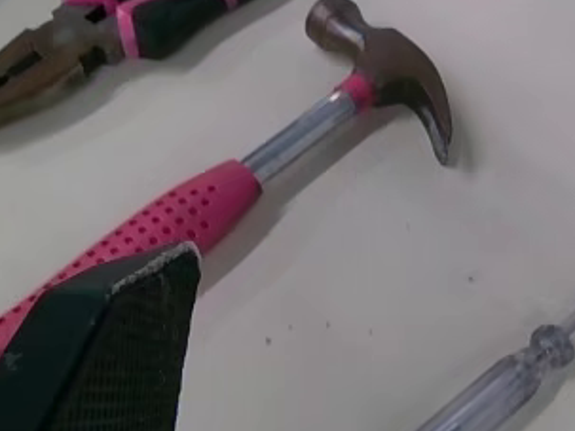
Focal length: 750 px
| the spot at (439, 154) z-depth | 0.242 meters. |
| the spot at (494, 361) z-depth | 0.209 meters. |
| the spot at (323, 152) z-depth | 0.247 meters. |
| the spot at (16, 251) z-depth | 0.231 meters. |
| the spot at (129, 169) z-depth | 0.247 meters. |
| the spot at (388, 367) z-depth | 0.209 meters. |
